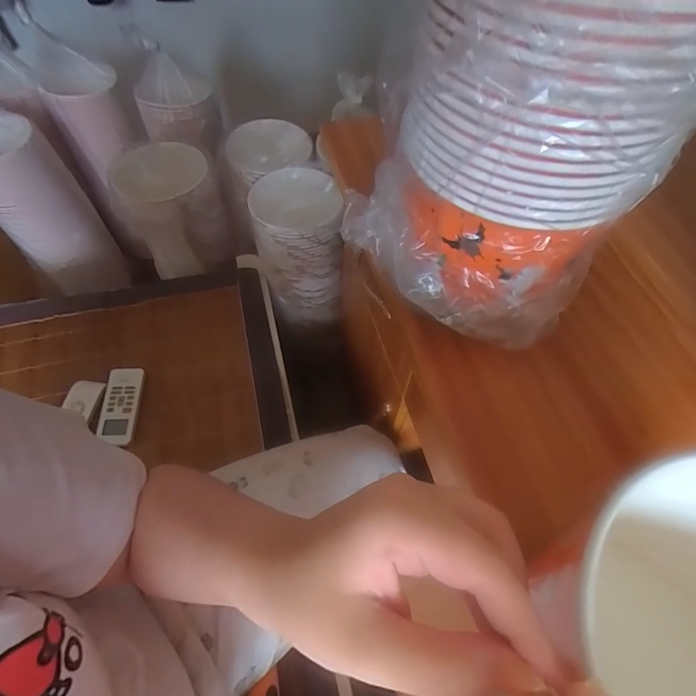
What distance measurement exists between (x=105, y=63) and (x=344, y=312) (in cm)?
75.7

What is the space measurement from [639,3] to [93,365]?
2.656 feet

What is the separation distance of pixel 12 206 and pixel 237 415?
2.064 ft

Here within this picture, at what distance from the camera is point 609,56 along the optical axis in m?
0.18

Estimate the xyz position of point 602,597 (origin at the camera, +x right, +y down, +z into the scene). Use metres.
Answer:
(0.166, 0.163, 0.271)

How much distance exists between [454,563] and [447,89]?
22.6cm

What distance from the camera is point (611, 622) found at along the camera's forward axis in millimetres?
266

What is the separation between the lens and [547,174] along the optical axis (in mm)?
229

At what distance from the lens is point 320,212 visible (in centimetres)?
72.4

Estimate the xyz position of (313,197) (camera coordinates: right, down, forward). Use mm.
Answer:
(-61, -265, 732)

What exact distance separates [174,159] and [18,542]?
2.256ft

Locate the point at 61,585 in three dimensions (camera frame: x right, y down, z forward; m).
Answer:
(-0.187, 0.154, 0.271)

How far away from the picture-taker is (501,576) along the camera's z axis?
0.481 feet

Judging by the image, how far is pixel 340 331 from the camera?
99.1 centimetres

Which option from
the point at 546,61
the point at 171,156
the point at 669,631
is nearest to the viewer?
the point at 546,61

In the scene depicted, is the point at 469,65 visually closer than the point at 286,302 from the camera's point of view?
Yes

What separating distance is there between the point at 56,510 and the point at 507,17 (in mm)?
355

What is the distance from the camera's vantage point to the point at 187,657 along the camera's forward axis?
388 mm

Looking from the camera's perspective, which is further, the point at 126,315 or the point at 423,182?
the point at 126,315

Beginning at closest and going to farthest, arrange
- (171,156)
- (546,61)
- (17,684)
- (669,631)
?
(546,61), (17,684), (669,631), (171,156)

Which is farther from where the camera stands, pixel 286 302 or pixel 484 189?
pixel 286 302

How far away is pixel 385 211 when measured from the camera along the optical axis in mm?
359

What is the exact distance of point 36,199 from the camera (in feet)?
2.74
